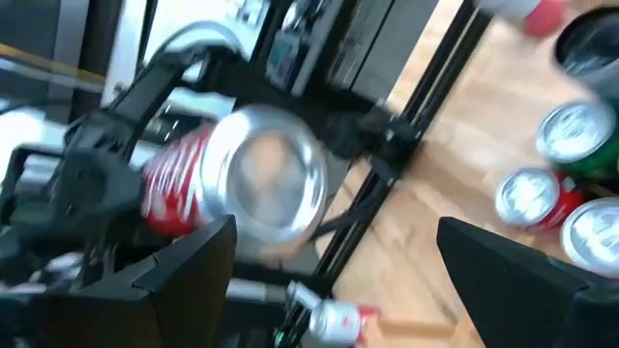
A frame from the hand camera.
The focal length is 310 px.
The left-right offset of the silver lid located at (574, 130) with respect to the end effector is 0.21 metres to the right.
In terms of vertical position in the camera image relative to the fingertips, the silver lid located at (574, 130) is further up.
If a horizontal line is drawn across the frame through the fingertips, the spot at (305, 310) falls below it.
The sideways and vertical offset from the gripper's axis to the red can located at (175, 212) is 0.09 metres to the left and 0.02 metres down.
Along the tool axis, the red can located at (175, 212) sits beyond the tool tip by 0.05 metres.
